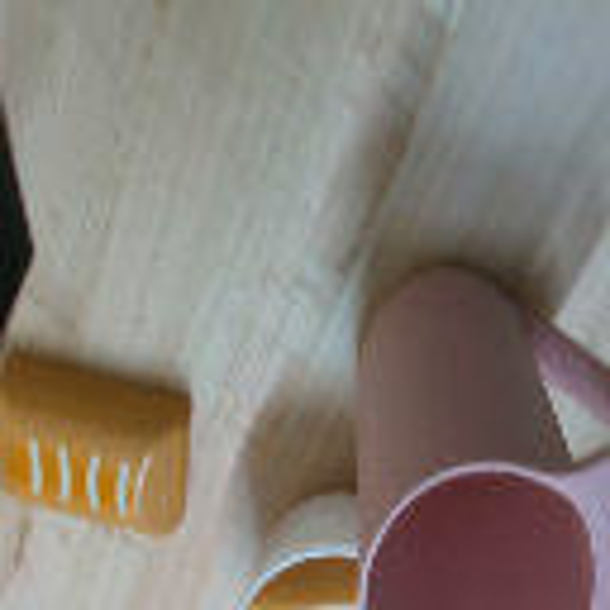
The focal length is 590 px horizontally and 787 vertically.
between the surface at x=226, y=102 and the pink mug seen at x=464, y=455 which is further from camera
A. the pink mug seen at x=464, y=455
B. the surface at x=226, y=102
B
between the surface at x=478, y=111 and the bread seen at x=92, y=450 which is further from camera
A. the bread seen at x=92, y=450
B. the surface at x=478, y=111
A
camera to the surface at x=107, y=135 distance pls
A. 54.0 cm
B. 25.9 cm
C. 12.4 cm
B
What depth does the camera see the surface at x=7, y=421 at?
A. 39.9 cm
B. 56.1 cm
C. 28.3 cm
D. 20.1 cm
C
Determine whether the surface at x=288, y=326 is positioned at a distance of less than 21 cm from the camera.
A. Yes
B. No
B
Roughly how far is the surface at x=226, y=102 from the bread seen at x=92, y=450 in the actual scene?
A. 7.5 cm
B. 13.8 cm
B
